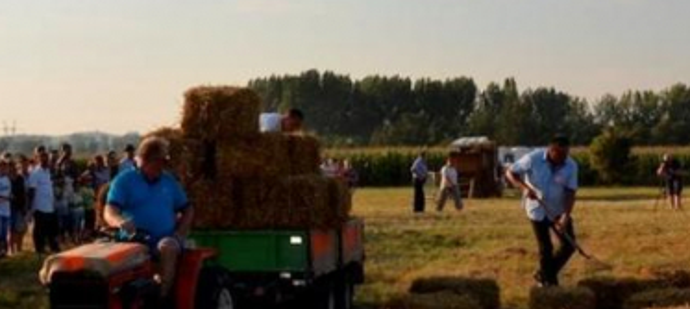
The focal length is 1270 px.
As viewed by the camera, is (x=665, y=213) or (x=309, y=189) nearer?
(x=309, y=189)

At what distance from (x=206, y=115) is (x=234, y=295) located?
1.75 metres

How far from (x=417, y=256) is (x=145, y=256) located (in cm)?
1071

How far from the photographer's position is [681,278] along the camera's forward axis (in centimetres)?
1278

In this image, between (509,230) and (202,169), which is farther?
(509,230)

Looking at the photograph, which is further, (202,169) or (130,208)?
(202,169)

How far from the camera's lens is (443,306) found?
9993mm

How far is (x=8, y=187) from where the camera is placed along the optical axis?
17.5 m

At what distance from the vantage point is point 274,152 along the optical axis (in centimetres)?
1127

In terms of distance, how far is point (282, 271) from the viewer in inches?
424

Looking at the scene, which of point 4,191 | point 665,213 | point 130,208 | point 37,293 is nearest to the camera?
point 130,208

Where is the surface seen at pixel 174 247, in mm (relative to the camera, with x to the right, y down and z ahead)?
(-1136, 617, 8390)

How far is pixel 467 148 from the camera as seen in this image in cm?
4548

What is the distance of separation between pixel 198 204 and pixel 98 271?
3.41m

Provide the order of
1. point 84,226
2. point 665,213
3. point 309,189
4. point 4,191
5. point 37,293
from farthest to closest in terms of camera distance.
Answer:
1. point 665,213
2. point 84,226
3. point 4,191
4. point 37,293
5. point 309,189

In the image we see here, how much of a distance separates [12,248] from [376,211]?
47.4 feet

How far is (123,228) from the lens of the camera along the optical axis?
8373mm

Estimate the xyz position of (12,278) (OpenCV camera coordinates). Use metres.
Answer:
(-4.15, 1.54, 15.53)

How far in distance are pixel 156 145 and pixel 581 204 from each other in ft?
94.2

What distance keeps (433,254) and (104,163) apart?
6.27 metres

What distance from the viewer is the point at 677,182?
3121 cm

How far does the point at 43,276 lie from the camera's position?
25.8 ft

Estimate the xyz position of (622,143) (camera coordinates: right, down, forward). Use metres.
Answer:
(12.51, -0.48, 58.19)
